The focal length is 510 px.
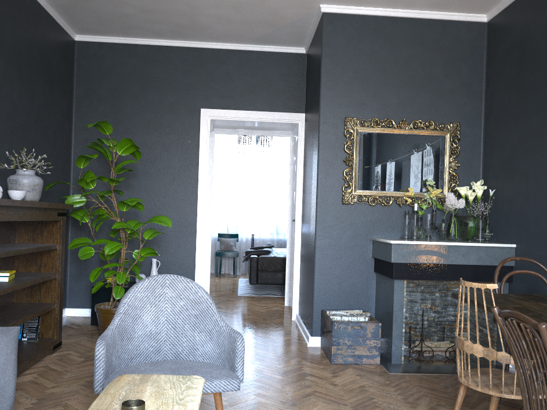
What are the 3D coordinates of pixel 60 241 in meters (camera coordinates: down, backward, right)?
(0.29, -4.09, -1.70)

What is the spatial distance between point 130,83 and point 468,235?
3.77 metres

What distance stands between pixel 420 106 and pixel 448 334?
2.05 m

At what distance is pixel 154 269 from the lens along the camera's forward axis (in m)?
5.29

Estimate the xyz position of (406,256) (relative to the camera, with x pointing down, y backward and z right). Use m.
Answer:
(0.40, -3.97, 1.03)

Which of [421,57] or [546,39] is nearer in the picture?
[546,39]

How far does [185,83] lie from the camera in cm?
564

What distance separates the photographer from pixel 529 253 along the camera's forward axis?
150 inches

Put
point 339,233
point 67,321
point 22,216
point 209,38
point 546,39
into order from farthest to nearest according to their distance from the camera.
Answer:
point 209,38
point 67,321
point 339,233
point 546,39
point 22,216

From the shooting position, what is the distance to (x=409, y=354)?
4.15 m

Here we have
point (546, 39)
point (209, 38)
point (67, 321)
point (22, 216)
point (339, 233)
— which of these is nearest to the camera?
point (22, 216)

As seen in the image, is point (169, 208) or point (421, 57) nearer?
point (421, 57)

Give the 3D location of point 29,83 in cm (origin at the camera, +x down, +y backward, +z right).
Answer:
(-104, -445, -208)

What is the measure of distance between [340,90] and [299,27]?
3.16 feet

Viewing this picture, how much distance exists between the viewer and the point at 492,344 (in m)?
4.08

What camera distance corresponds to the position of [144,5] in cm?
472

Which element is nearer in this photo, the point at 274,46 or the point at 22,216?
the point at 22,216

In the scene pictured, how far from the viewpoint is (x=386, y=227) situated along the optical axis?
4577 millimetres

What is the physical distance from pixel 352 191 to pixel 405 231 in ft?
1.92

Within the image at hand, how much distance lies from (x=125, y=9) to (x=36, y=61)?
93 cm

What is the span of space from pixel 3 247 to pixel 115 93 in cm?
255

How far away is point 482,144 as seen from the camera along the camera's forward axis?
4647 millimetres

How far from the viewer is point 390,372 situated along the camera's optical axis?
148 inches
